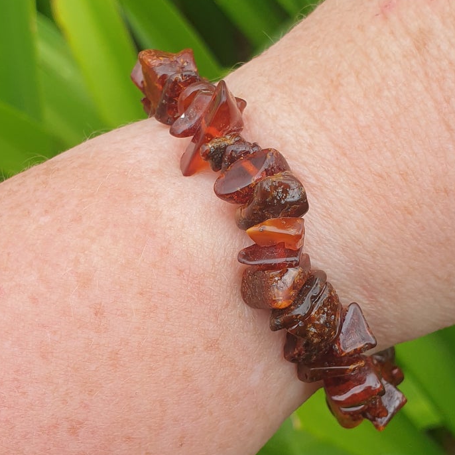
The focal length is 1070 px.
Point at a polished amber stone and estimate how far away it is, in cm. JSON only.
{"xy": [212, 127], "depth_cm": 17.0}
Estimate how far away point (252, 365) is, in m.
0.172
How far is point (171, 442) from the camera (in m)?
0.165
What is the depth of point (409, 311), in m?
0.182
